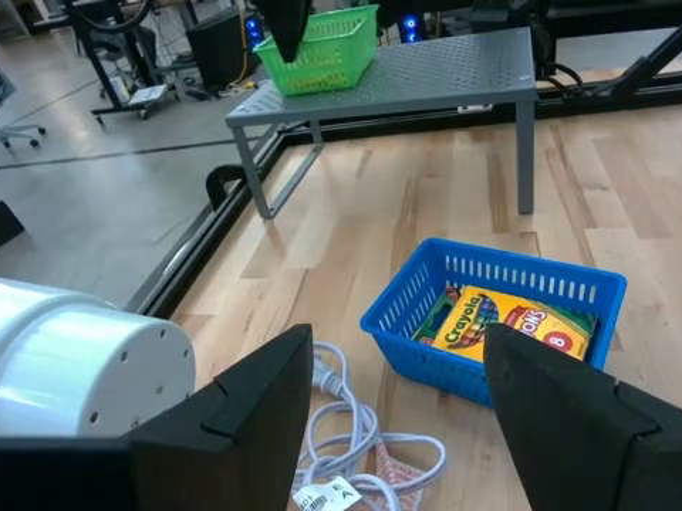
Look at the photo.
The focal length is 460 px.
What's the camera depth reading for the spot at pixel <397, 388>? Tell me briefly.
=> Measured from the camera, the spot at pixel <397, 388> is 34.1 cm away.
What's the camera depth reading for the spot at pixel <22, 175>? Tell me briefly.
=> Measured from the camera, the spot at pixel <22, 175> is 375.7 cm away.
What's the camera depth reading for the spot at pixel <235, 24>? Tell me briefly.
=> Measured from the camera, the spot at pixel <235, 24> is 463.7 cm away.
What's the camera depth reading for the spot at pixel <357, 240>? Tell me briefly.
=> Measured from the camera, the spot at pixel <357, 240> is 50.9 cm away.
